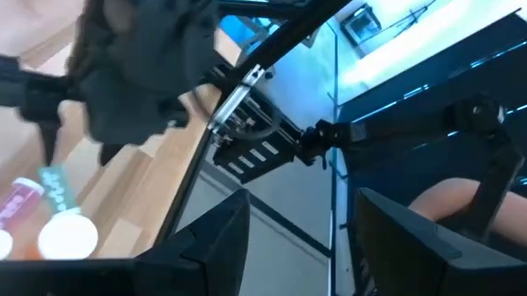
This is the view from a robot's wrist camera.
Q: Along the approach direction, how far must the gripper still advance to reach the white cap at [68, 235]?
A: About 123 millimetres.
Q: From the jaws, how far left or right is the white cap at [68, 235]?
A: Left: 196 millimetres.
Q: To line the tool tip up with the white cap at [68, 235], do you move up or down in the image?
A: Down.
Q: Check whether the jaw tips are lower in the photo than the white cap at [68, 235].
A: No.
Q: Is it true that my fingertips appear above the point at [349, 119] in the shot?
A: No.
